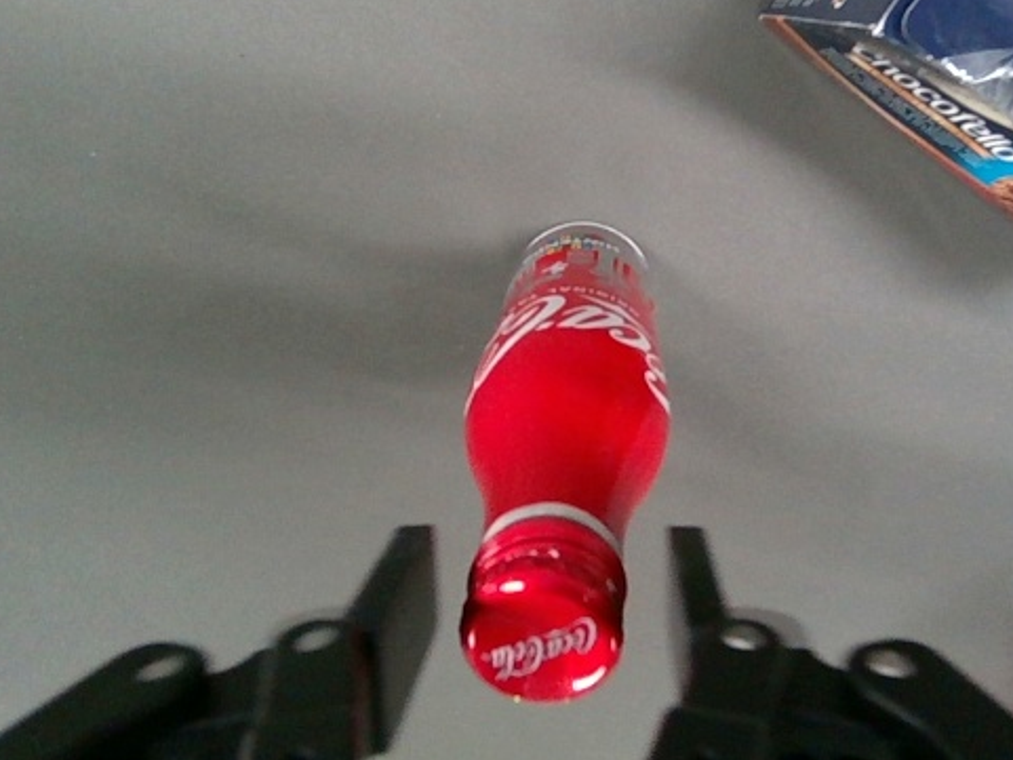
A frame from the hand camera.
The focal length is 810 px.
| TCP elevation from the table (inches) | 6.5 |
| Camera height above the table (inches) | 11.6 |
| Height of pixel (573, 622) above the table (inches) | 7.3 |
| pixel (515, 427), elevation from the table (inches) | 5.3 |
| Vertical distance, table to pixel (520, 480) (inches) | 5.9 |
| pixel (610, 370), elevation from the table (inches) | 4.6 |
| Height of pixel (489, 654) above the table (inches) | 7.3 |
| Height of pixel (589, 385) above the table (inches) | 4.9 |
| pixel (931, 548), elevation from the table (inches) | 0.0 |
